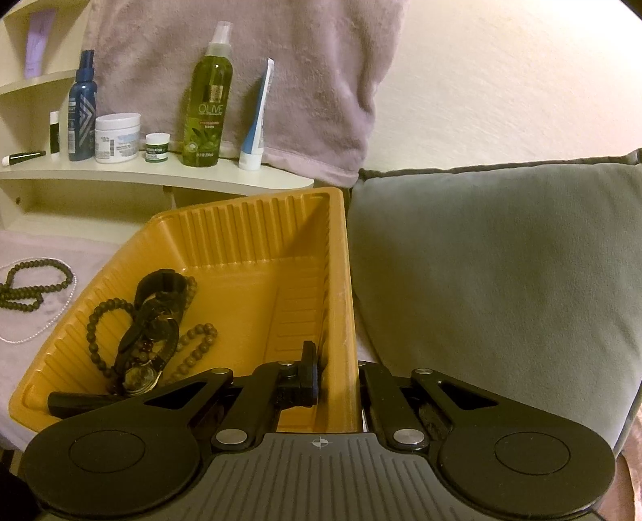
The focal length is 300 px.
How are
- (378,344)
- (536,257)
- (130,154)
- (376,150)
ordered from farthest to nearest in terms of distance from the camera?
1. (376,150)
2. (130,154)
3. (378,344)
4. (536,257)

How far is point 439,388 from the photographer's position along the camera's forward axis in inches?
2.79

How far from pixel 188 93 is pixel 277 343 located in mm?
322

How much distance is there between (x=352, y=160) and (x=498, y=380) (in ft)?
1.031

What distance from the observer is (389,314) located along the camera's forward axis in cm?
27.0

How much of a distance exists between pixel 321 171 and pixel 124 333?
0.295m

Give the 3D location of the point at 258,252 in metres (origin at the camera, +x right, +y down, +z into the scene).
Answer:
(-0.058, -0.008, 0.278)

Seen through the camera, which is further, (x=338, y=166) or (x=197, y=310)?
(x=338, y=166)

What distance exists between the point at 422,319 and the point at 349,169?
235 mm

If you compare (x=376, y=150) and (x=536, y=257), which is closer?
(x=536, y=257)

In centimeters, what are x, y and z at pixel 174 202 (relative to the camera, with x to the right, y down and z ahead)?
(-17.2, -7.0, 32.2)

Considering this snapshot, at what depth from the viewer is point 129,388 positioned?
0.156 m

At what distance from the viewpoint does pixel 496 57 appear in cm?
34.3

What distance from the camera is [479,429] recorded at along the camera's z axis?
52 millimetres

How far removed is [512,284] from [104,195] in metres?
0.520

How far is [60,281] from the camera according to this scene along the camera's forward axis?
0.241 m

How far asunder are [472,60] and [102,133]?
0.522 m

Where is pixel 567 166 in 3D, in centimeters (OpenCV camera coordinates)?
(19.5, -7.8, 17.3)

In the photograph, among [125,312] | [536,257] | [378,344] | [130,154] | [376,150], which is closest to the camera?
[536,257]

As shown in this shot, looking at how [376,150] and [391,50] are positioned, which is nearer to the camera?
[391,50]

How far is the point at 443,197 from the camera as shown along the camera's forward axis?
0.831 feet

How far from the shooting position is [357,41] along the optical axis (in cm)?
29.8

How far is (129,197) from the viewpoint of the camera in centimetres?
38.4
